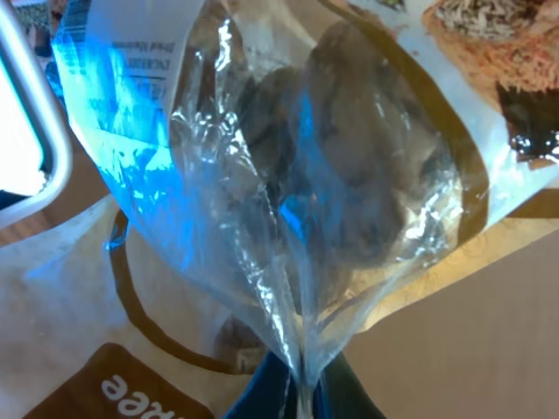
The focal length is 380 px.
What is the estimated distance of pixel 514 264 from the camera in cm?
25.3

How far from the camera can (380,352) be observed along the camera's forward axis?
0.314 m

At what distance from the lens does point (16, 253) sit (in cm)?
18.9

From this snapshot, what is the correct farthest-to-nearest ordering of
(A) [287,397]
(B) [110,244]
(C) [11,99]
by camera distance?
1. (B) [110,244]
2. (C) [11,99]
3. (A) [287,397]

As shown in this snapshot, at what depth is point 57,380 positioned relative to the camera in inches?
7.59

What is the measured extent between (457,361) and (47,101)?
0.329 meters

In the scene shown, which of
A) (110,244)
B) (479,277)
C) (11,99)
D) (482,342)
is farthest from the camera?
(482,342)

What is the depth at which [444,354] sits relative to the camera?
30.4cm

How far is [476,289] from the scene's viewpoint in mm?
270

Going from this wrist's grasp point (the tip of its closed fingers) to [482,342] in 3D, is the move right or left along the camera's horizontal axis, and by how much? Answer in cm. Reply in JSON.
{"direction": "right", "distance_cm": 15.8}

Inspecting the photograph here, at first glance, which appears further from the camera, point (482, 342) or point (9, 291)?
point (482, 342)

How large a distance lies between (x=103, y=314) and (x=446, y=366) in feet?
0.882

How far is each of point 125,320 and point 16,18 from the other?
5.11 inches

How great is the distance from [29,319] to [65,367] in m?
0.029

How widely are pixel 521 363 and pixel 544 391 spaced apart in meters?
0.037

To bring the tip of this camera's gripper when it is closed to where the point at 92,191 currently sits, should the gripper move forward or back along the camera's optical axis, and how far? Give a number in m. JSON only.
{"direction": "forward", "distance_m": 0.087}

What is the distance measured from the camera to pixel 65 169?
16.3 centimetres

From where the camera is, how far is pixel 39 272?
188 millimetres

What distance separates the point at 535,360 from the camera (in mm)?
291

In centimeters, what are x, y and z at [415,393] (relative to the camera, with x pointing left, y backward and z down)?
(-11.9, -32.4, 16.2)

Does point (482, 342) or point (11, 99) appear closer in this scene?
point (11, 99)

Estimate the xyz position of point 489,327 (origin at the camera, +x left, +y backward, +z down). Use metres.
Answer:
(-0.165, -0.286, 0.093)

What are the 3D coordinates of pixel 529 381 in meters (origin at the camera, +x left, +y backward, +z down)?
(-0.208, -0.299, 0.143)

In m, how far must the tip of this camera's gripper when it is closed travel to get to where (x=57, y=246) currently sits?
0.147

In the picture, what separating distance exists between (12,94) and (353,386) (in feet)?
0.512

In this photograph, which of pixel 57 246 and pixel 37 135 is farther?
pixel 57 246

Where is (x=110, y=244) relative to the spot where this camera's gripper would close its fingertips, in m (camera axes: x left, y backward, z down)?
(0.085, -0.086, -0.018)
